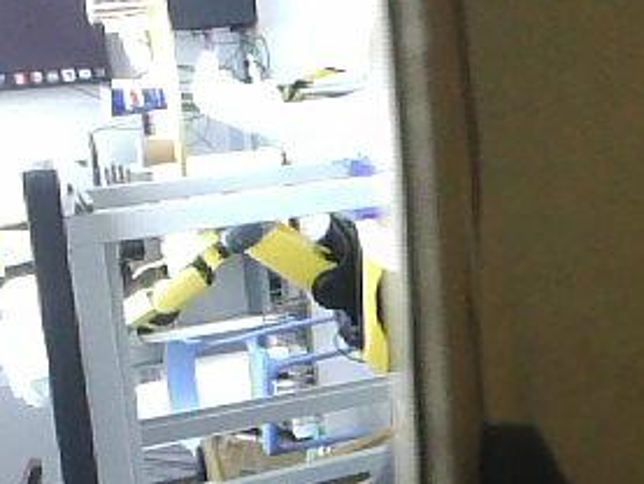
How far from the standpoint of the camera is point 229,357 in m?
4.801

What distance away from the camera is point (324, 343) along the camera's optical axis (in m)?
4.481

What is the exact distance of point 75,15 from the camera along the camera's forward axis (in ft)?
16.837

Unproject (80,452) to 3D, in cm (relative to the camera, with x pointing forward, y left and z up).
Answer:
(171.8, 34.2, -30.2)

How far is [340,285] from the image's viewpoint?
388.7 cm

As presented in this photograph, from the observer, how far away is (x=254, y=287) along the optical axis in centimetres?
494.2

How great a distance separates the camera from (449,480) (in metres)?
0.100

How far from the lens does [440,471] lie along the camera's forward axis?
0.330ft

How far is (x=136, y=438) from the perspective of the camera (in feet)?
5.725

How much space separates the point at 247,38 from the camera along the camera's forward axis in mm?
5162
